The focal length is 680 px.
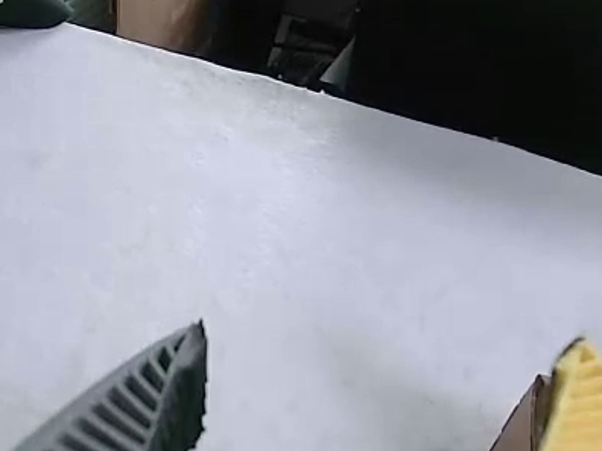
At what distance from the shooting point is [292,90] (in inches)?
19.13

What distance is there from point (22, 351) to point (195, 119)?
0.202 meters

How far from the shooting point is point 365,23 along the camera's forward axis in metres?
0.642

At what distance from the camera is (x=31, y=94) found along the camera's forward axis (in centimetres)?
42.1

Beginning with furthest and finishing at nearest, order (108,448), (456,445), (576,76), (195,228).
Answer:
(576,76)
(195,228)
(456,445)
(108,448)

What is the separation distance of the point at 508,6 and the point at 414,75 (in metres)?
0.114

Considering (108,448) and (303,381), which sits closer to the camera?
(108,448)

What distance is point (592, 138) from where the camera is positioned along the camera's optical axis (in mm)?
609

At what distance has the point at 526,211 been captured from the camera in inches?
16.81

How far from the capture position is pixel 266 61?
1.894 m

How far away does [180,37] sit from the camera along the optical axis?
4.323ft

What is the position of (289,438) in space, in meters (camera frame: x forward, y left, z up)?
(0.276, 0.005, -0.084)

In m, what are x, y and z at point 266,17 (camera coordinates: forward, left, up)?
(1.879, 0.095, 0.579)

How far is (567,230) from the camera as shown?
1.384 feet

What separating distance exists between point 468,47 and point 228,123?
0.897 feet

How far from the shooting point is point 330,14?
188.3cm

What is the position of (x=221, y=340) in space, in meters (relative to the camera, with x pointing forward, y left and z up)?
(0.305, 0.036, -0.051)

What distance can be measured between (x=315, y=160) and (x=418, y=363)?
0.156 meters

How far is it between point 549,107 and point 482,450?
0.401m

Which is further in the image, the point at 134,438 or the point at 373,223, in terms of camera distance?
the point at 373,223

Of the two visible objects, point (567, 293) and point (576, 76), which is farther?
point (576, 76)

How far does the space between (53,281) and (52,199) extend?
59 mm

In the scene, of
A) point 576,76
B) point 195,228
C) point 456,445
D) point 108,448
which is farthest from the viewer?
point 576,76
